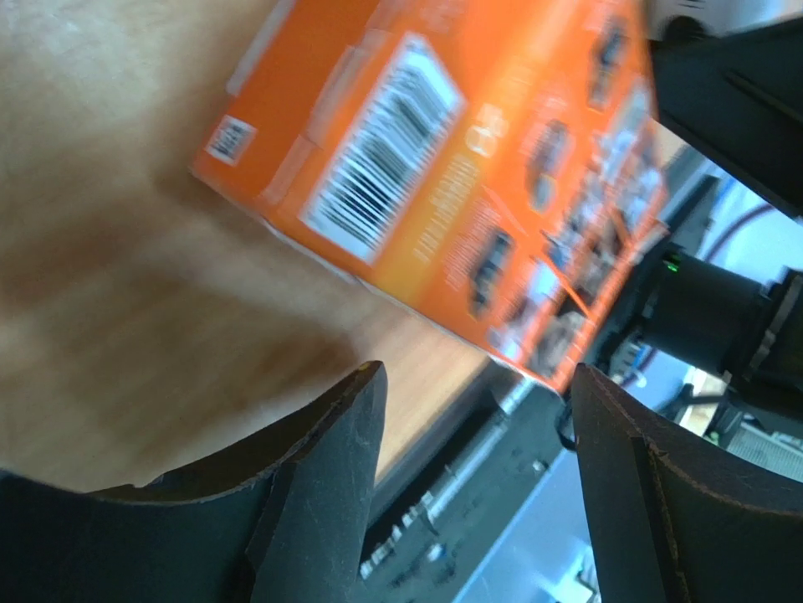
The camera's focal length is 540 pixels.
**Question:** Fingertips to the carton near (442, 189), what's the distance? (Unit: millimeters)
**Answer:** 60 millimeters

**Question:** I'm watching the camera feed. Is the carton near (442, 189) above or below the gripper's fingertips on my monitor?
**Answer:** above

